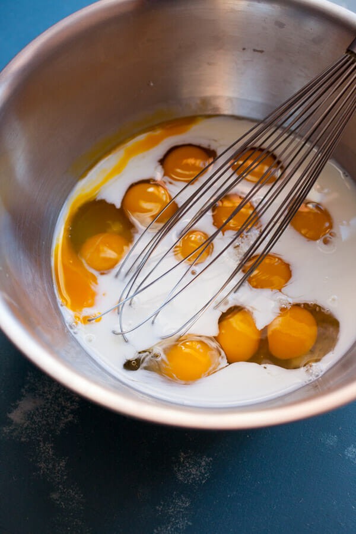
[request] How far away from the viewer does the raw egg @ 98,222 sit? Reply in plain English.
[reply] It's roughly 614 millimetres from the lens.
